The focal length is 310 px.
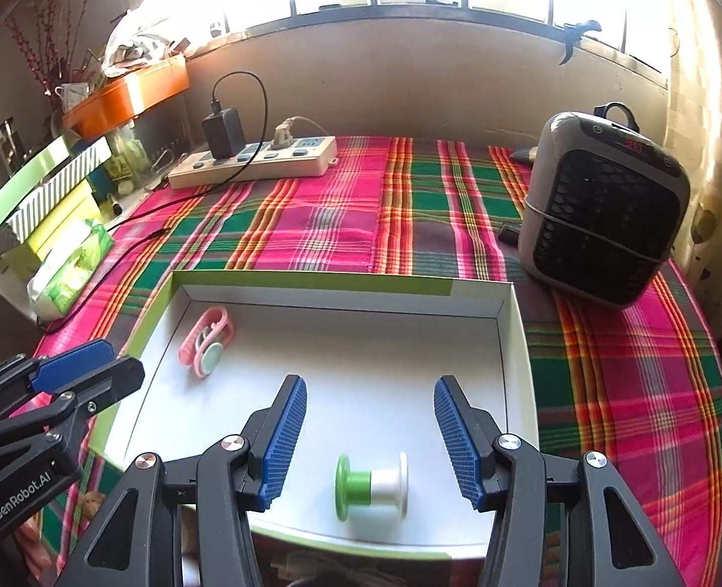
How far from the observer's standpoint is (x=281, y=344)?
0.195 metres

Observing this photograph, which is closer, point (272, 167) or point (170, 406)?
point (170, 406)

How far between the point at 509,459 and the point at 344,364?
127 mm

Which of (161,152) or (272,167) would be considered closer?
(272,167)

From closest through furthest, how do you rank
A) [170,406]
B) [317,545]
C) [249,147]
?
[317,545] < [170,406] < [249,147]

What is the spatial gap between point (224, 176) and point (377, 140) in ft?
0.733

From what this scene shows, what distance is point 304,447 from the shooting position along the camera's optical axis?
0.493 feet

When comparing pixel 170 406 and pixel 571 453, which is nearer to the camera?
pixel 571 453

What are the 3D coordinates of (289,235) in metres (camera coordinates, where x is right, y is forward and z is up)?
(-0.065, 0.273, 0.053)

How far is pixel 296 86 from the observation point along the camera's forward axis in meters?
0.443

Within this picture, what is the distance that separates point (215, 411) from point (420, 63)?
51.8 cm

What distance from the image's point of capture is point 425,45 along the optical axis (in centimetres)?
35.5

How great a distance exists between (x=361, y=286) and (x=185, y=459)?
5.50 inches

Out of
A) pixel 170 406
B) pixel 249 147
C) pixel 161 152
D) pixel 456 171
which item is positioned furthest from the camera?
pixel 161 152

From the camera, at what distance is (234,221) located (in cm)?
30.3

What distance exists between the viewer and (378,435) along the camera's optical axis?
0.500ft

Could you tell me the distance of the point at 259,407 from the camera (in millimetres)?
167

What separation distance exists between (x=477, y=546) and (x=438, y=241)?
0.732ft

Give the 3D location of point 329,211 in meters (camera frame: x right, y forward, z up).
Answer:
(-0.029, 0.283, 0.077)

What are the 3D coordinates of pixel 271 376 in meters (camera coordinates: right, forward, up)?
(-0.055, 0.180, -0.051)

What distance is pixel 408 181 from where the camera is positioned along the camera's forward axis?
327mm

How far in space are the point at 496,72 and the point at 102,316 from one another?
1.999ft

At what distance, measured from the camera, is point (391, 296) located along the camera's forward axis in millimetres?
191
